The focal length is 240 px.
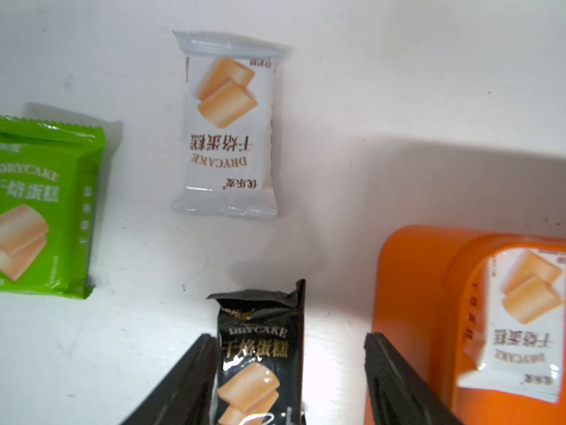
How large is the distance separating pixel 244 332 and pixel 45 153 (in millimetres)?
123

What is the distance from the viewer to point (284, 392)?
115 mm

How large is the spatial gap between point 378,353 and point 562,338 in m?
0.111

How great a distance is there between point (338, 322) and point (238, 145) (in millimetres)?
103

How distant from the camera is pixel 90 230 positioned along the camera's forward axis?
129 mm

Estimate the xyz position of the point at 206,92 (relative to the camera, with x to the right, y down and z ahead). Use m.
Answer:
(-0.037, -0.055, 0.118)

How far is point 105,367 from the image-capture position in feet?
0.429

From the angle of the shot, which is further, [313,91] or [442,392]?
[313,91]

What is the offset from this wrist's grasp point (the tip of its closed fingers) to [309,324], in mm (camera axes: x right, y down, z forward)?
(11, 8, 34)

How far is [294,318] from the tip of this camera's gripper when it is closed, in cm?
1.6

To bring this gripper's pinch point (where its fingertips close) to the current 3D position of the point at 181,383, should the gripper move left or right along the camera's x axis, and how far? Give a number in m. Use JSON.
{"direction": "left", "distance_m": 0.033}

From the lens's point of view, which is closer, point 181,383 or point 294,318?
point 181,383

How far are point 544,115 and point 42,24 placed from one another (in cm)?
28.2

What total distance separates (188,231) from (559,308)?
19.3cm

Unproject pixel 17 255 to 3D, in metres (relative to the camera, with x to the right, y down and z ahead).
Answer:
(-0.125, 0.019, 0.118)

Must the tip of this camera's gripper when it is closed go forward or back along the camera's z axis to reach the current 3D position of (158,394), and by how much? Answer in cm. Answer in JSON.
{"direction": "back", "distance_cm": 2.9}

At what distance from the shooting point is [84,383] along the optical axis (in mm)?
131

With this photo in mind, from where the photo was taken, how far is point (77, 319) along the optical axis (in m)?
0.131

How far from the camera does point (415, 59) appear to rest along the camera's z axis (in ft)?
0.426

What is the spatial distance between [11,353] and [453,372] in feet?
0.672

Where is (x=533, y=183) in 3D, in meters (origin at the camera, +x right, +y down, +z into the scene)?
(0.143, -0.015, 0.130)

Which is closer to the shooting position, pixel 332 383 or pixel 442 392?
pixel 442 392

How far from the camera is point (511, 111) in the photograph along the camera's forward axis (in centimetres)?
13.0

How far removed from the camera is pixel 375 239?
0.130m

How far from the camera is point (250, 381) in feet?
0.373
